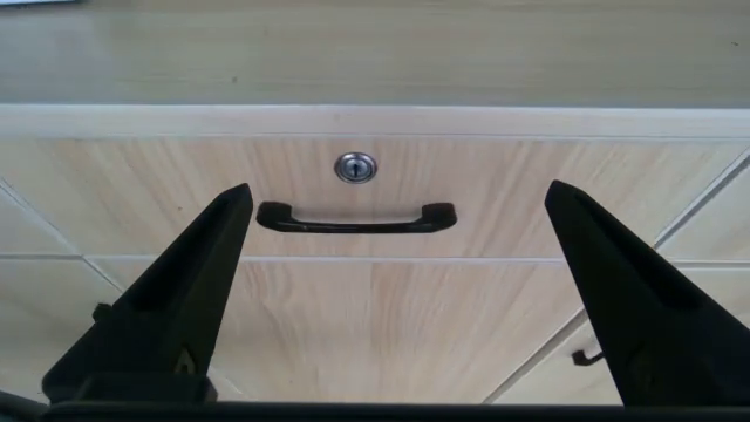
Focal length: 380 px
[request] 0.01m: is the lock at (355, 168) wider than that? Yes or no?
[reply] Yes.
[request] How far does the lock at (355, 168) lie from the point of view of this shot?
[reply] 229mm.
